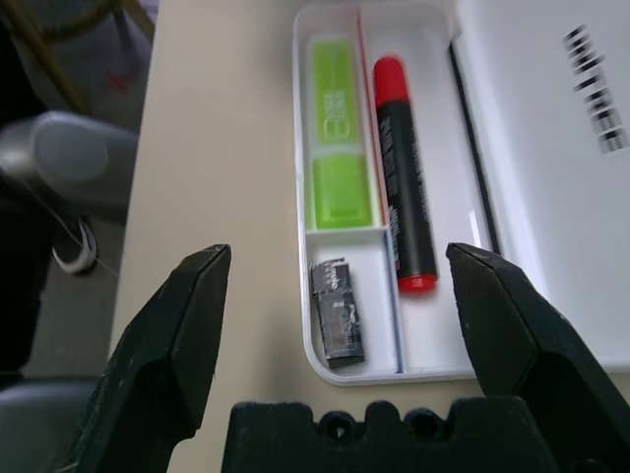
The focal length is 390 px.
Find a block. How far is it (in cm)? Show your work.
Position in the image: (338, 315)
Edge pixels: (326, 261), (346, 358)
Apparent size = √((346 − 326)² + (358 − 261)²) = 99 px
Actual size ≈ 4.0 cm
Depth = focal length × actual size ÷ apparent size = 390 × 4.0 ÷ 99 = 15.8 cm
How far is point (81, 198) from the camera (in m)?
0.343
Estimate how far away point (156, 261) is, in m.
0.181
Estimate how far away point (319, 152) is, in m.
0.184
